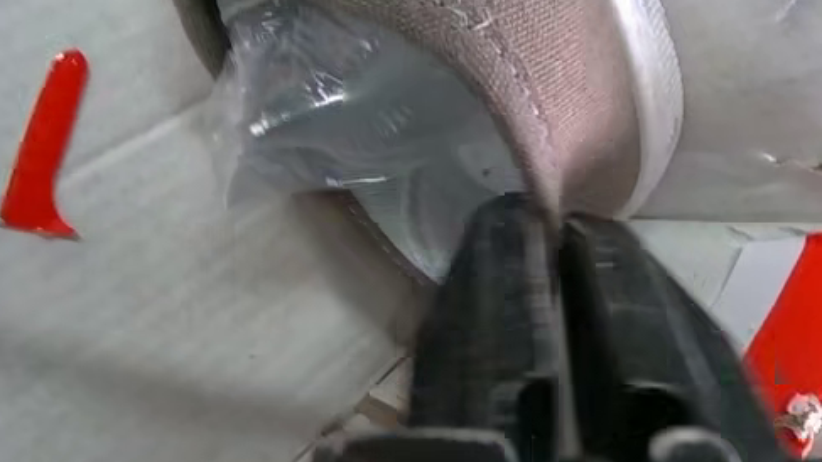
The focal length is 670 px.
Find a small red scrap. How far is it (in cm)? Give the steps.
Pixel: (29, 211)
Edge pixels: (36, 233), (46, 78)
Size in pixels = √((46 - 36)² + (233 - 78)²) = 155 px
Real size ≈ 2.4 cm
Distance = focal length × real size / size in pixels = 670 × 2.4 / 155 = 10.4 cm
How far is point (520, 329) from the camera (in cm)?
7.0
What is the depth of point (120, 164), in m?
0.107
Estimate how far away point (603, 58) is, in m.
0.093
